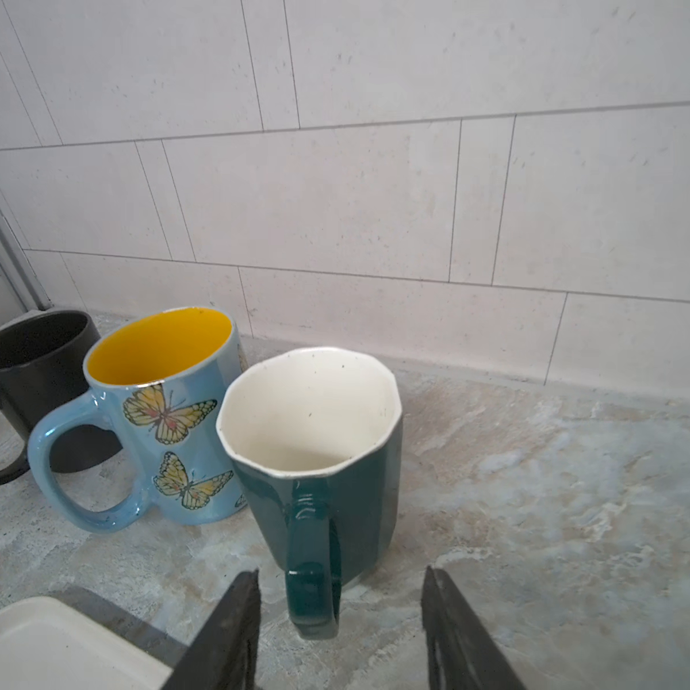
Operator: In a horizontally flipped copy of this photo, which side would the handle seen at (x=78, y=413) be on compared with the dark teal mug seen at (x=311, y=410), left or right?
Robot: Right.
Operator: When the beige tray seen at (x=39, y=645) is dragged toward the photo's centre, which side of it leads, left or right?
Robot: Right.
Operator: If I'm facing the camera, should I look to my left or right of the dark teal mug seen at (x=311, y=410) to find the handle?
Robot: Right.
